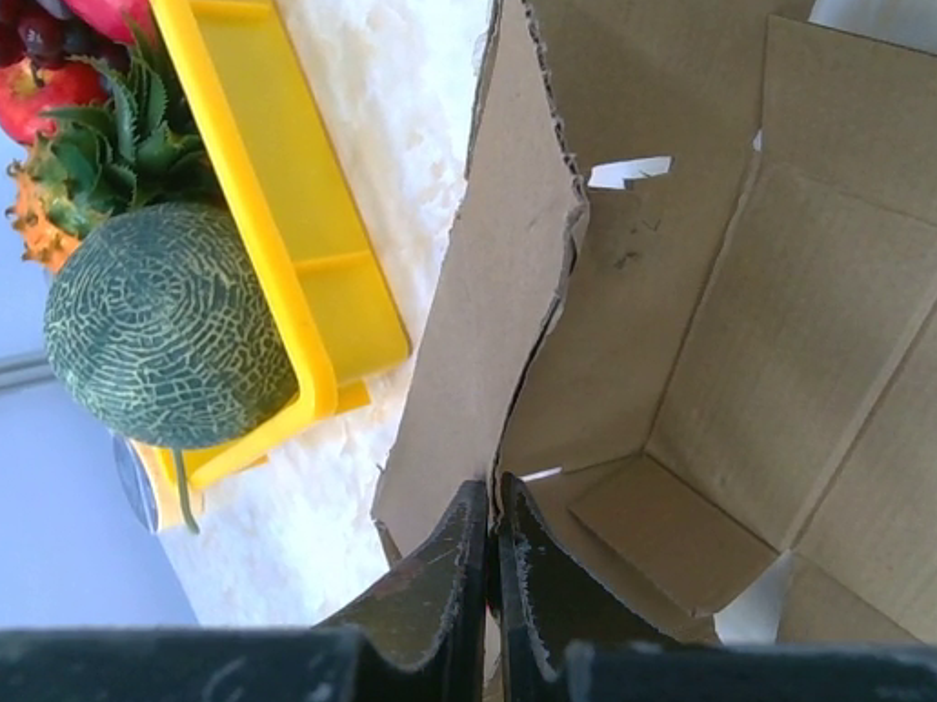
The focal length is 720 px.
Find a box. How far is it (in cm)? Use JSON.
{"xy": [755, 355], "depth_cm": 20.4}
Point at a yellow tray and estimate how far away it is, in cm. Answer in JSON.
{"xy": [273, 159], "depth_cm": 30.6}
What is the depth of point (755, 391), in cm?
20.7
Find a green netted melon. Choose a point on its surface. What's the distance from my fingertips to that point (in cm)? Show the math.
Where the fingertips would meet: at (497, 494), depth ≈ 14.9 cm
Green netted melon: at (161, 331), depth ≈ 30.1 cm
Forward = object depth - fingertip depth = 30.1 - 14.9 = 15.2 cm
Right of the fingertips ≈ -14.7 cm
Down from the fingertips ≈ -4.8 cm
Total distance = √(forward² + right² + down²) = √(15.2² + (-14.7)² + (-4.8)²) = 21.7 cm
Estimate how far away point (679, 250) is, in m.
0.191
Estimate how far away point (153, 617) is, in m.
0.762
